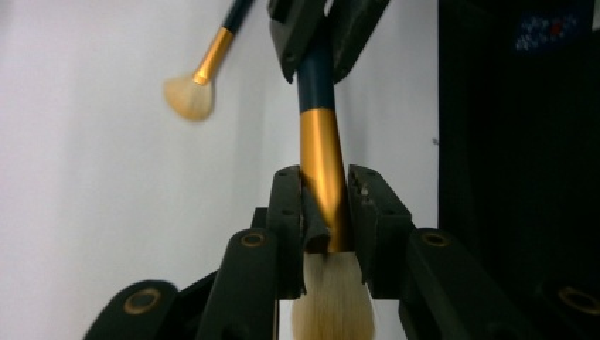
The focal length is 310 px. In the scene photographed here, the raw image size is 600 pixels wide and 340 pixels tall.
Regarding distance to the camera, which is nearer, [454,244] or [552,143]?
[454,244]

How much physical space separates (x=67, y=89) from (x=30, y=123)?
1.18 inches

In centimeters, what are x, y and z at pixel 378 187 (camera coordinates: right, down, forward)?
(2.2, 0.5, 8.7)

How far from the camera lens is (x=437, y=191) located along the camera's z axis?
0.563 feet

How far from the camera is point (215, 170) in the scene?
17.7 centimetres

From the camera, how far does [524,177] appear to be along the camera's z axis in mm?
172

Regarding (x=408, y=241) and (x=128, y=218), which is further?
(x=128, y=218)

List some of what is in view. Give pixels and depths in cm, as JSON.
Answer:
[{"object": "makeup brush", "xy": [321, 153], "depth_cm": 9.8}]

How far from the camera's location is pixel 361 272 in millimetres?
85

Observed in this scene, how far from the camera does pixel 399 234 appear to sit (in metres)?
0.075

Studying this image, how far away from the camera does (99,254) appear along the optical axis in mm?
176

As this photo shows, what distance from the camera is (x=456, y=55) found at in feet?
0.579

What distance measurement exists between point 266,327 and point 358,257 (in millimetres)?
44

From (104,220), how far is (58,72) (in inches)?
3.74

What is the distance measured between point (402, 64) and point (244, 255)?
0.506 ft

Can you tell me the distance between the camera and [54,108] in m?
0.184

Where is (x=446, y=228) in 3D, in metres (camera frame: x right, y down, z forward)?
(0.082, 0.033, 0.172)
